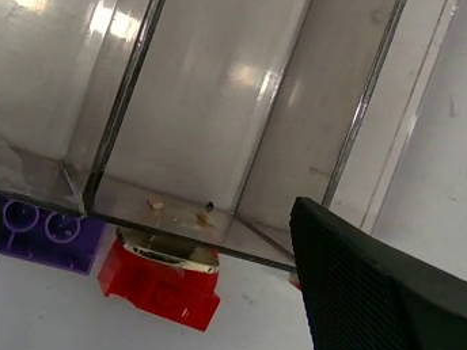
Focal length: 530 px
If the red brick near (163, 282) were slid straight toward the purple brick near (23, 223), would it move left or right across the image? Answer in JSON.
Answer:
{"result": "left"}
If a vertical line is drawn on the image halfway between the purple brick near (23, 223) and the red brick near (163, 282), is the red brick near (163, 282) to its right or left? Answer in JSON.
Answer:
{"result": "right"}
